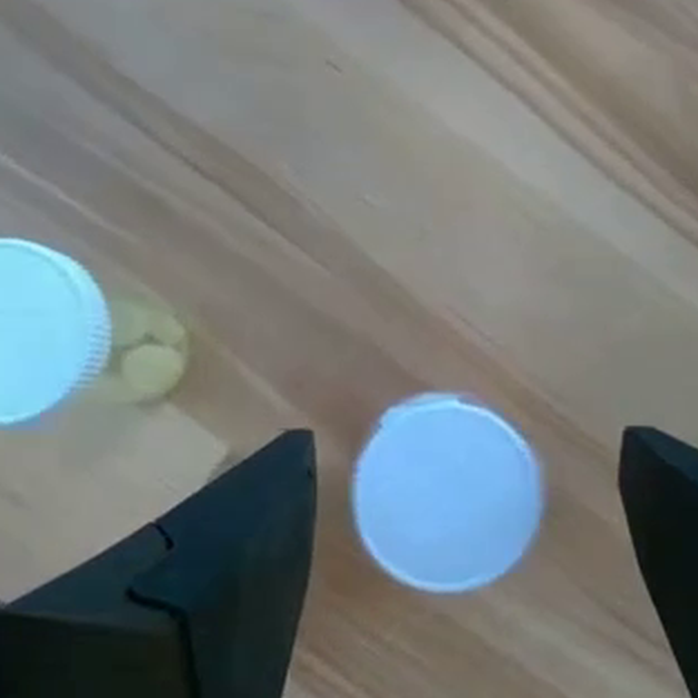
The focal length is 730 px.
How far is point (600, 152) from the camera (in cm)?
16.5
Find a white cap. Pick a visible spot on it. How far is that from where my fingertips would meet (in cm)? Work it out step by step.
Where the fingertips would meet: at (483, 458), depth ≈ 10.9 cm
White cap: at (7, 317), depth ≈ 10.0 cm
Forward = object depth - fingertip depth = 10.0 - 10.9 = -0.9 cm
Right of the fingertips ≈ -6.6 cm
Down from the fingertips ≈ -2.1 cm
Straight-line distance = sqrt(forward^2 + right^2 + down^2) = sqrt((-0.9)^2 + (-6.6)^2 + (-2.1)^2) = 7.0 cm
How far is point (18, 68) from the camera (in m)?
0.163
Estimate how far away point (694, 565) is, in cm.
8.5
